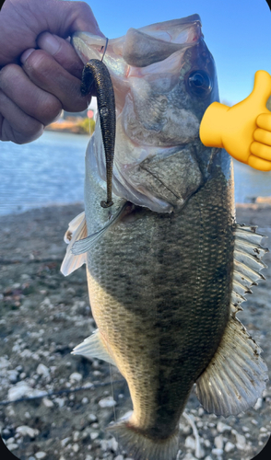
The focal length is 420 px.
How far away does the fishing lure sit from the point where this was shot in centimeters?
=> 31.5
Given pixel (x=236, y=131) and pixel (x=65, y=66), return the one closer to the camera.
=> pixel (x=236, y=131)
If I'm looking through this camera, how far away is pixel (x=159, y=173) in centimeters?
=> 37.9
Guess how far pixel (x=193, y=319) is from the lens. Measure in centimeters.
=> 40.2
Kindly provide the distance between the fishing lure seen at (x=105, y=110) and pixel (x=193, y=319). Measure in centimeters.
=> 21.2
